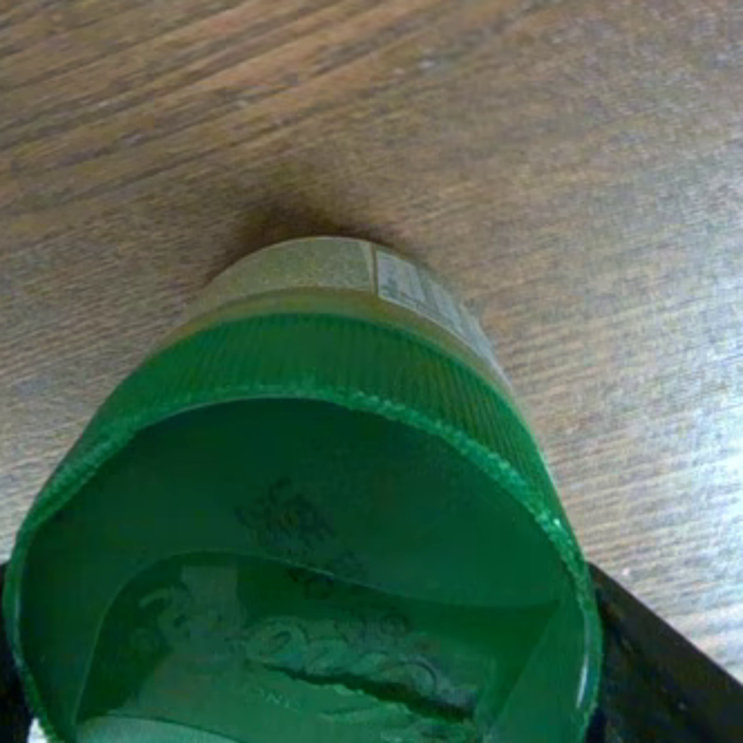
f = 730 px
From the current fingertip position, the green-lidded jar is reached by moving 0.1cm right, 1.0cm up and 0.6cm back.
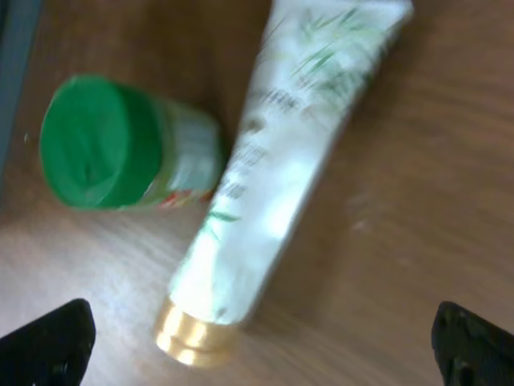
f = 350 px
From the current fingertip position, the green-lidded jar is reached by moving 6.0cm left, 2.1cm up and 8.2cm forward.
